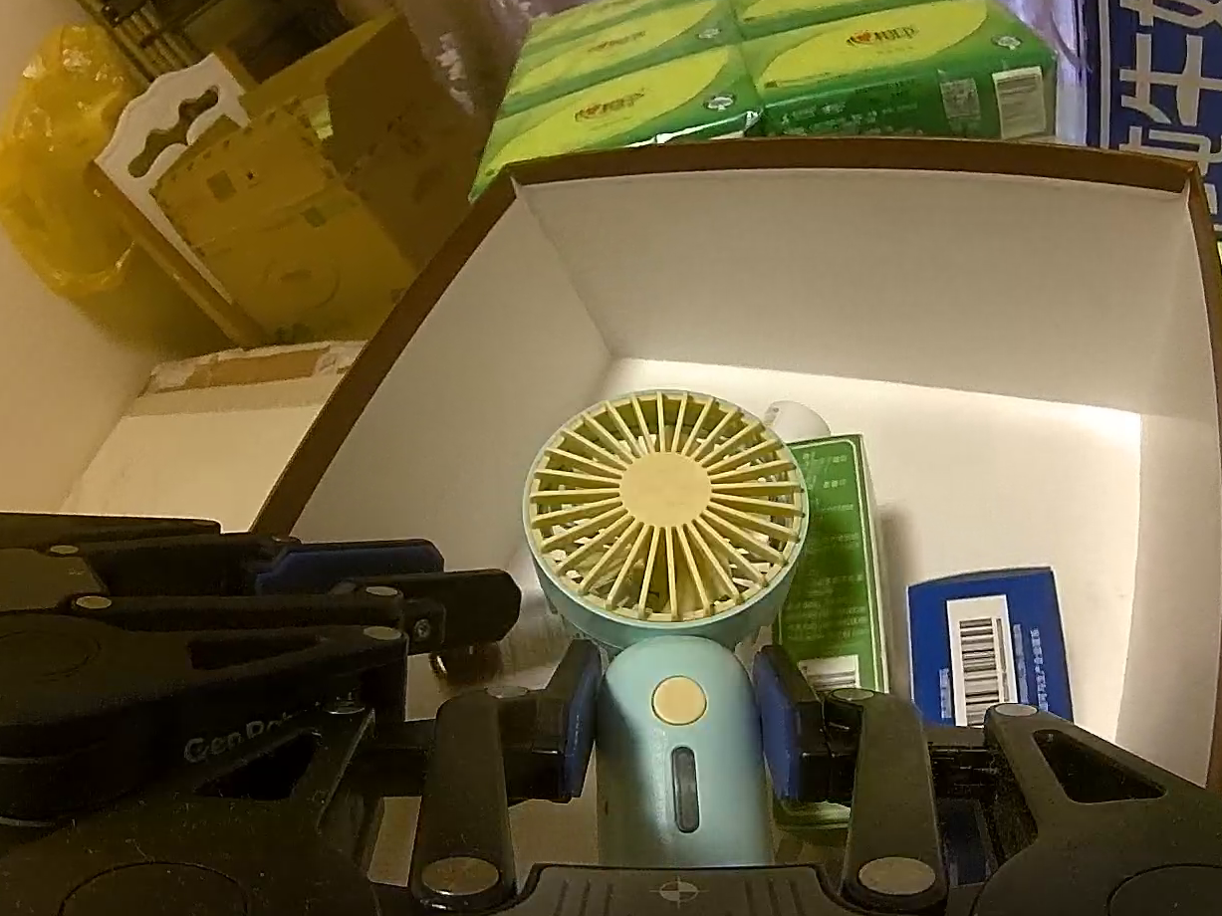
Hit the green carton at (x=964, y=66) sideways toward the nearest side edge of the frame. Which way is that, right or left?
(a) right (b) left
(a) right
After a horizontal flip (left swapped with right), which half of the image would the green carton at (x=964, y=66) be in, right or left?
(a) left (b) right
(a) left
